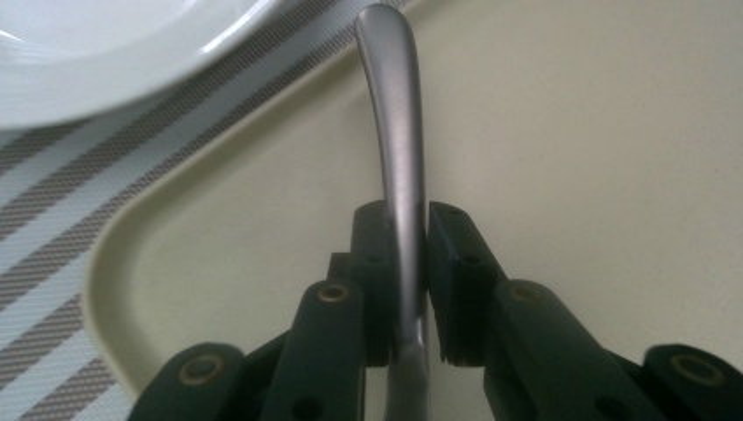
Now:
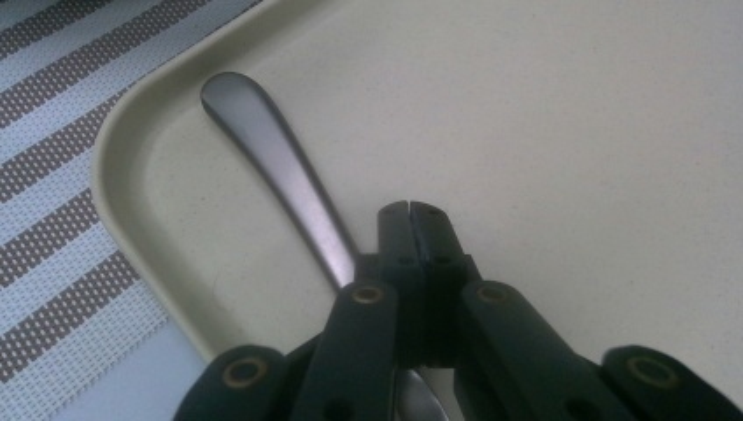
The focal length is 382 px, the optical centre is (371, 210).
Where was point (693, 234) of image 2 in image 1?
[622, 338]
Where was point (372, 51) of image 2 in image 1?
[335, 161]
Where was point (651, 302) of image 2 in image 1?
hidden
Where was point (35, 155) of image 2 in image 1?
[38, 258]
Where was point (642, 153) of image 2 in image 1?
[581, 259]
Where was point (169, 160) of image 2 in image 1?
[151, 267]
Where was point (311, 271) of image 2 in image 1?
hidden
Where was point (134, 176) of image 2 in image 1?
[120, 284]
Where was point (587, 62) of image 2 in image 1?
[536, 168]
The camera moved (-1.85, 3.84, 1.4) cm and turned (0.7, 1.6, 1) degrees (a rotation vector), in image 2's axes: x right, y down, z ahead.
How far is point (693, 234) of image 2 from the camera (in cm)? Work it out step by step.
In image 1: (622, 338)
Lens distortion: small
Without the rotation = (622, 338) rotated by (-0.7, -1.6, -1) degrees = (610, 337)
Disparity in y = 337 − 234 = 103 px
Pixels from centre = 337 − 210 = 127 px
Depth = (focal length × move down − pixels from centre × move ahead) ÷ disparity = (382 × 3.84 − 127 × 1.4) ÷ 103 = (1466.88 − 177.8) ÷ 103 = 1289.08 ÷ 103 = 12.5 cm
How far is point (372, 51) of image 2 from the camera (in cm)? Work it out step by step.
In image 1: (335, 161)
Lens distortion: small
Without the rotation = (335, 161) rotated by (-0.7, -1.6, -1) degrees = (323, 166)
Disparity in y = 166 − 51 = 115 px
Pixels from centre = 166 − 210 = -44 px
Depth = (focal length × move down − pixels from centre × move ahead) ÷ disparity = (382 × 3.84 − (-44) × 1.4) ÷ 115 = (1466.88 − (-61.6)) ÷ 115 = 1528.48 ÷ 115 = 13.3 cm
